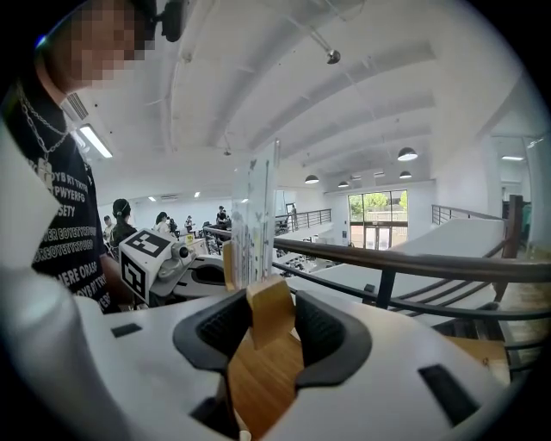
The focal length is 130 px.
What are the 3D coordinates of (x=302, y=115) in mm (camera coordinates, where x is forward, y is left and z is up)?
(2846, -716, 2910)

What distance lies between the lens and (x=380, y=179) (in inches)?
192.33

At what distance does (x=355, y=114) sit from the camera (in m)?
2.60

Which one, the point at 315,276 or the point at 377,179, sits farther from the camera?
the point at 377,179

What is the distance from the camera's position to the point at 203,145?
3.34 meters

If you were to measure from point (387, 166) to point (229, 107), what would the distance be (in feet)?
21.26

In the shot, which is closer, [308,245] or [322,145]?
[308,245]

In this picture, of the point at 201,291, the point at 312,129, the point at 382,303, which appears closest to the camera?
the point at 201,291

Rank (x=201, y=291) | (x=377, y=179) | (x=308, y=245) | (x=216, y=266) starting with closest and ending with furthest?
(x=201, y=291) < (x=216, y=266) < (x=308, y=245) < (x=377, y=179)

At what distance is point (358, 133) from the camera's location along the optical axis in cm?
335.4

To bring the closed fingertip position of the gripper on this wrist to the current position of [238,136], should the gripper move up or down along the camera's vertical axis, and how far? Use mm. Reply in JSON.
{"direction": "up", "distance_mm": 2799}

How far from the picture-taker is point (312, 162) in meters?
5.27

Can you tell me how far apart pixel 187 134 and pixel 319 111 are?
355.0 centimetres

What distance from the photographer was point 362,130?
3138 mm

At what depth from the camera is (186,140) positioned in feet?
9.48

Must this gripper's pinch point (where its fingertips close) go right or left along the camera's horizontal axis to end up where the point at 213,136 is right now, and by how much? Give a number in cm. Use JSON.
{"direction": "left", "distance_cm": 174.8}

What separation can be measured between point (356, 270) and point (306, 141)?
4.39 meters

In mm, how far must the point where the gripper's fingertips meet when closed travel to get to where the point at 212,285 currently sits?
96

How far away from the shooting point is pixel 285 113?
276.7 cm

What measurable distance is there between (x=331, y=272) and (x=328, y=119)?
4.01 metres

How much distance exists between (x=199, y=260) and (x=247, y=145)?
4999 millimetres

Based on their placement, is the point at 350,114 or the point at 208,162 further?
the point at 208,162

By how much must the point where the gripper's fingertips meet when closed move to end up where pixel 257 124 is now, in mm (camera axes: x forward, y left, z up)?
(3007, 497, 2873)

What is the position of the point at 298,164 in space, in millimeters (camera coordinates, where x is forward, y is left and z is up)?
(5484, -1011, 2724)

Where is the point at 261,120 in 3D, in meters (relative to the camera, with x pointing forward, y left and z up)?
(2.948, 0.390, 2.822)

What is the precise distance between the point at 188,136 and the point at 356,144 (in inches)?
218.70

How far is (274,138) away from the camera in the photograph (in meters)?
3.76
